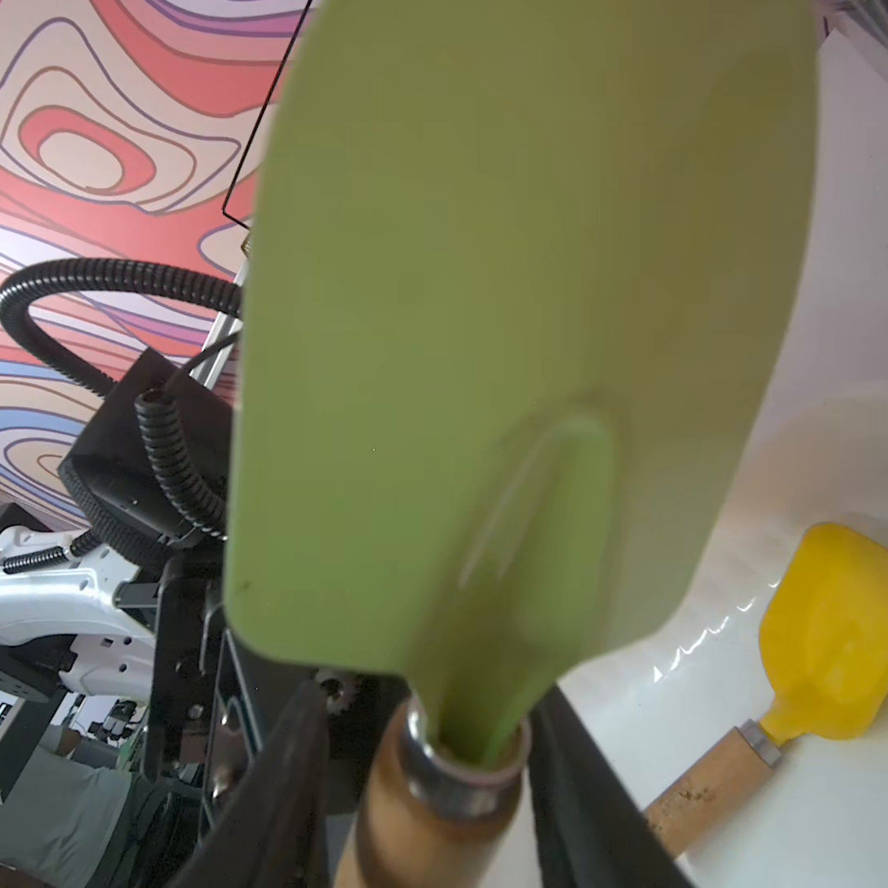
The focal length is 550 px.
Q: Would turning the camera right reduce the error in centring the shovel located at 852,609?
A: yes
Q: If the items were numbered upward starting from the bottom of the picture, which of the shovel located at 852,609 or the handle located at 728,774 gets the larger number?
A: the shovel
